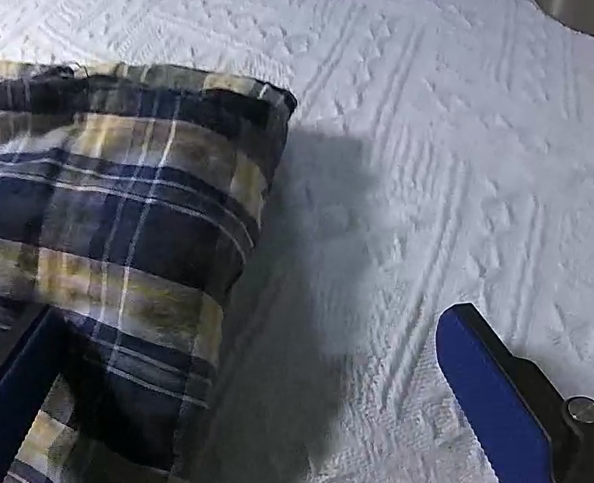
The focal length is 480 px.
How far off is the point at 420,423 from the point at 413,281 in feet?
0.14

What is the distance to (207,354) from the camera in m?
0.11

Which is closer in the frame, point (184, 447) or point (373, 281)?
point (184, 447)

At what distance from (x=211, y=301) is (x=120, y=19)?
184 mm

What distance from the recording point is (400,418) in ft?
0.40

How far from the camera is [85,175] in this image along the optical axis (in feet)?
0.38

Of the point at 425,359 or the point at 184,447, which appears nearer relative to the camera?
the point at 184,447

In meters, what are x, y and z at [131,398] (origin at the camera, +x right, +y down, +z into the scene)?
(-0.034, 0.035, 0.095)

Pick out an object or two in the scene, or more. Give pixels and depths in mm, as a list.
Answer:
- pants (22, 204): 110 mm

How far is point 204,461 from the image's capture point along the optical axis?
0.381 feet

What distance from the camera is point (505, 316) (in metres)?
0.14

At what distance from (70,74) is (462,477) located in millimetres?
160

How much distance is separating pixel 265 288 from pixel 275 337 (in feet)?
0.05

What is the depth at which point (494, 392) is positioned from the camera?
0.289 ft

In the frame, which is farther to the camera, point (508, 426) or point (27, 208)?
point (27, 208)

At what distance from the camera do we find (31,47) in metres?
0.21

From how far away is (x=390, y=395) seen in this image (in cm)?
12.5

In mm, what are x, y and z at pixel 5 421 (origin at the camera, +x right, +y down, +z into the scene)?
(-54, 36, 75)
